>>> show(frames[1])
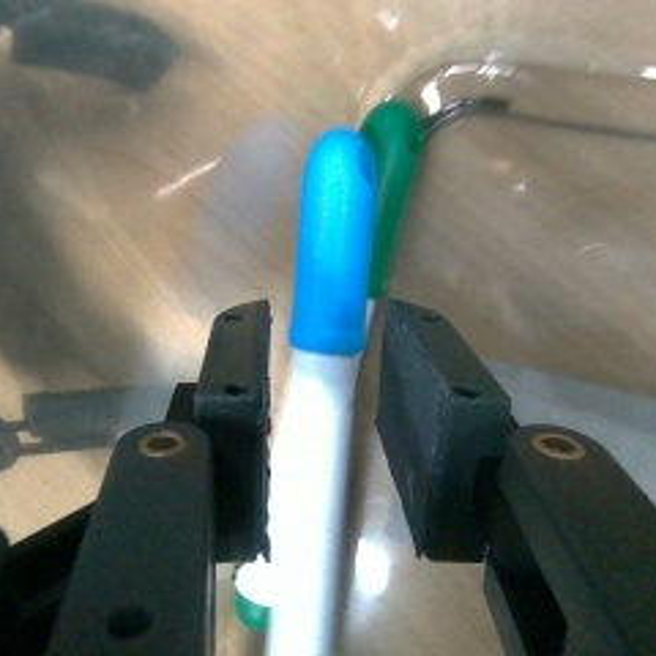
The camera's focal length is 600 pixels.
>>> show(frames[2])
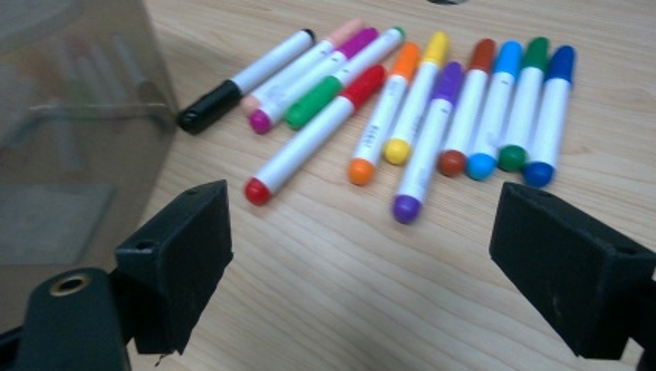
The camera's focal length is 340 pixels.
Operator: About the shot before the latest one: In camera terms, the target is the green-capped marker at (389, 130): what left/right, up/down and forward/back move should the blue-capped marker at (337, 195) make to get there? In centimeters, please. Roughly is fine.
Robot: 1 cm right, then 2 cm up, then 1 cm forward
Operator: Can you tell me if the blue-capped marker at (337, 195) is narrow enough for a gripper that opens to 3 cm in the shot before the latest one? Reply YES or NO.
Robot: YES
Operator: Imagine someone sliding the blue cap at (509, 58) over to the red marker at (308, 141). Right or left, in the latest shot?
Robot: left
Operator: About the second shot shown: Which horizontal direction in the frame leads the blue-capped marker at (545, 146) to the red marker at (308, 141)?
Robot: left
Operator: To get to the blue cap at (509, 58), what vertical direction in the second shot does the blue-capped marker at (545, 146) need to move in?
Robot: up
